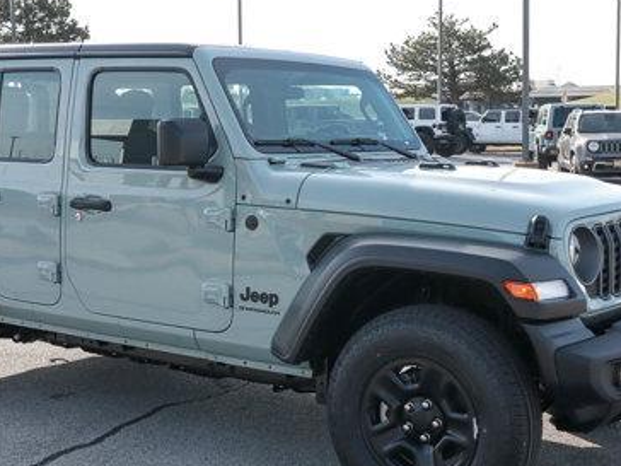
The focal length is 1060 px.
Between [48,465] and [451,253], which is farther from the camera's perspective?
[48,465]

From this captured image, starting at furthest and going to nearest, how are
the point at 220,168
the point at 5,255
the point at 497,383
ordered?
the point at 5,255 > the point at 220,168 > the point at 497,383

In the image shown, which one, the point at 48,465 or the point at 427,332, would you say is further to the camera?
the point at 48,465

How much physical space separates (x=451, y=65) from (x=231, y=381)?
161ft

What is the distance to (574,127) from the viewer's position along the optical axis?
23674mm

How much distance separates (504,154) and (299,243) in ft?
113

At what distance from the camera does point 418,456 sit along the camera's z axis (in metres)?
4.18

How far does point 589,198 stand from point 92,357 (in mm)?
3817

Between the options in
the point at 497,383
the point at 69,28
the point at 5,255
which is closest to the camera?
the point at 497,383

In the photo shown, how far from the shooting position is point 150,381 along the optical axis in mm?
6415

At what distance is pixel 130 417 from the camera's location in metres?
5.65

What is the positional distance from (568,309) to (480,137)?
3761 centimetres

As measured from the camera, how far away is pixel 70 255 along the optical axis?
17.1 ft

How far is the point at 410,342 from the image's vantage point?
4.06m

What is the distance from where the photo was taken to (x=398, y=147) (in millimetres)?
5400

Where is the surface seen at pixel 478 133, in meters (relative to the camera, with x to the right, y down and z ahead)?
(6.45, -3.80, 40.87)

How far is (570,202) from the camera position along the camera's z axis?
421cm

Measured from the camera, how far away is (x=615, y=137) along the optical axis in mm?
22464

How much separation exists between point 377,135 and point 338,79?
1.20 feet

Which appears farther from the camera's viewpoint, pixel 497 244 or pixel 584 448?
pixel 584 448

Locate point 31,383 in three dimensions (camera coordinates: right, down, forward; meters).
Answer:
(-1.68, 0.91, 6.39)

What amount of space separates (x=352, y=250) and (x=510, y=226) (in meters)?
0.61

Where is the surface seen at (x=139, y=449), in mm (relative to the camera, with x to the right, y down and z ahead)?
(-823, 1040, 5094)
